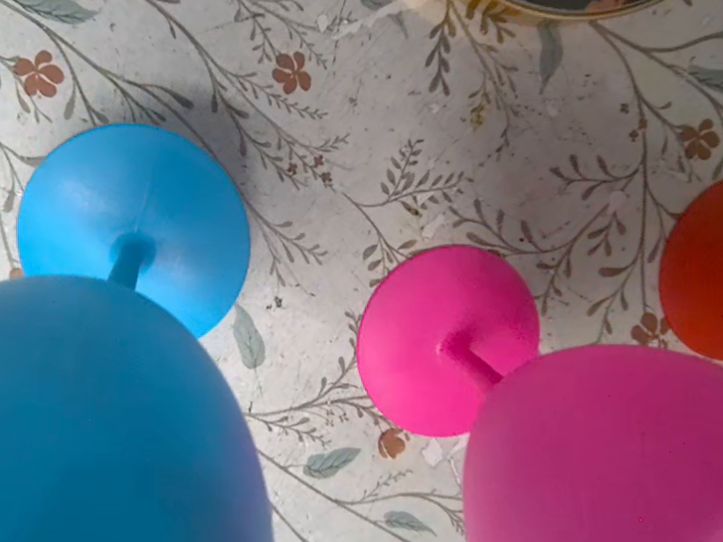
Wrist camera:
Prompt: Is point (518, 501) nearer to the camera than point (537, 231), or the other way round?
Response: point (518, 501)

Prompt: Is point (526, 173) nearer to the camera than point (139, 4), or the other way round?
Response: point (139, 4)

Prompt: What's the depth of point (609, 71) in this frame? Give it in cm. Digits only.
Response: 26.6

